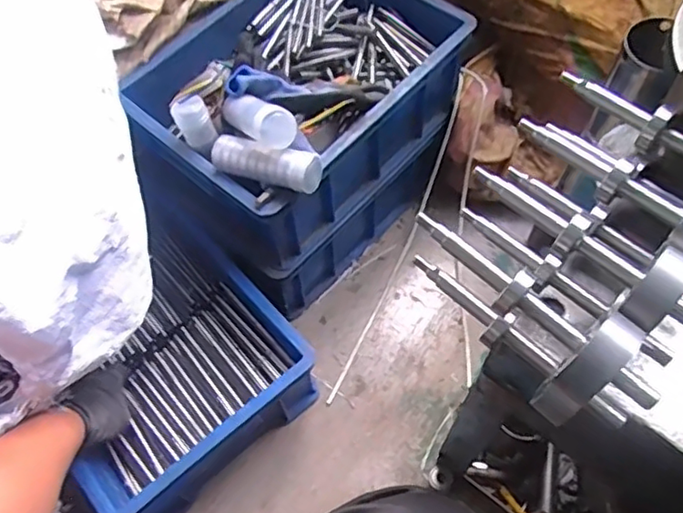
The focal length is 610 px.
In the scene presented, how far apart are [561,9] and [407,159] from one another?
0.286 metres

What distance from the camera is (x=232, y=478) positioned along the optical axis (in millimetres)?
811

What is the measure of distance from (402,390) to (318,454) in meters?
0.148

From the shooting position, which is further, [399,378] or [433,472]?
[399,378]

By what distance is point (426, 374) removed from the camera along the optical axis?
87.9cm

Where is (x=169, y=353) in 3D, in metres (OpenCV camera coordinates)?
(-0.239, 0.135, 0.844)

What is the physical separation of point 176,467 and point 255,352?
179mm

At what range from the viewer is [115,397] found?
74.8 cm

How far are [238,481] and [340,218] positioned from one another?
38.3cm

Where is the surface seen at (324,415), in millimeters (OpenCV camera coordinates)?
(-24, 224, 848)

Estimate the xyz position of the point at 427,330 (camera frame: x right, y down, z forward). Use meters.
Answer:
(0.129, 0.112, 0.916)

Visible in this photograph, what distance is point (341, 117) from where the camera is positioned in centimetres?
73.3

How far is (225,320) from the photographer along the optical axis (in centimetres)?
83.3

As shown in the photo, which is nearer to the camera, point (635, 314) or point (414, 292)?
point (635, 314)

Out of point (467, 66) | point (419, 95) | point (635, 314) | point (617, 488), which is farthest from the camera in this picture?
point (467, 66)

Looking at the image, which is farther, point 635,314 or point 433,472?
point 433,472

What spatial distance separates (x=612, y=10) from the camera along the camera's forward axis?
2.718 feet

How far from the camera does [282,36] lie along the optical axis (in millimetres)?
890

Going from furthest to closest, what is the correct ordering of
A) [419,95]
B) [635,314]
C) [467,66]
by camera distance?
[467,66], [419,95], [635,314]

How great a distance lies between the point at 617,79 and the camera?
0.642 m

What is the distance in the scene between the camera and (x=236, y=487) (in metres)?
0.806

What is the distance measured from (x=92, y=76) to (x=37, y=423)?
0.349 meters

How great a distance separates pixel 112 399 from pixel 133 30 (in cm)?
47.2
